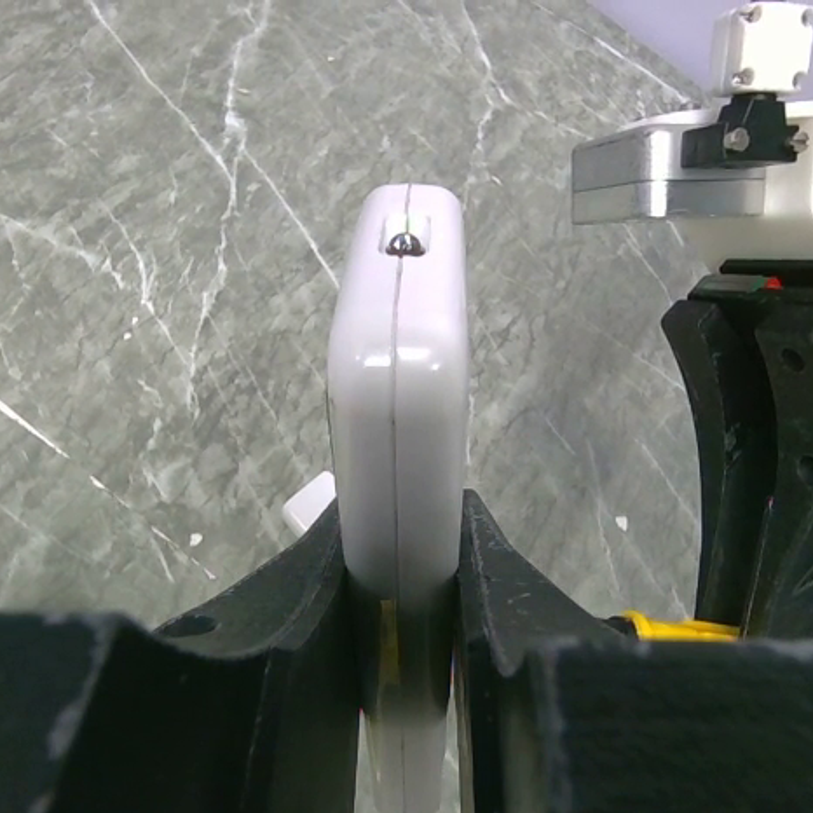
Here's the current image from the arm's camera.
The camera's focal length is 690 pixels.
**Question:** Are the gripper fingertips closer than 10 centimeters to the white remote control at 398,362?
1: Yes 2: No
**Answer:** 1

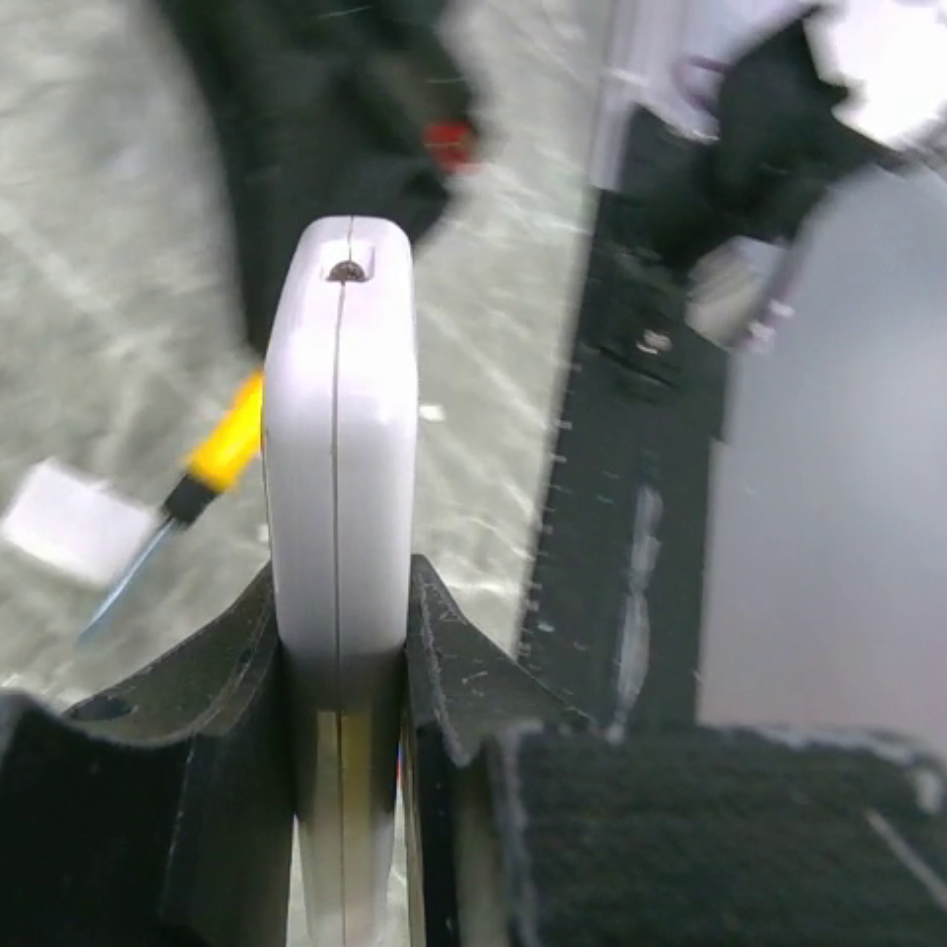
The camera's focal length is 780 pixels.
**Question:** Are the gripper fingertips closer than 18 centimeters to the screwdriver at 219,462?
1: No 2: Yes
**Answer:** 2

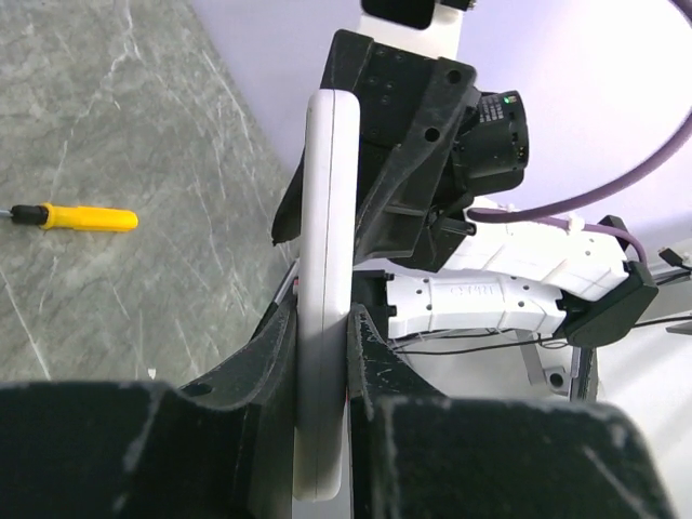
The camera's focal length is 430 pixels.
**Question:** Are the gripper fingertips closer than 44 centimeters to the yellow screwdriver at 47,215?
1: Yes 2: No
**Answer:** 1

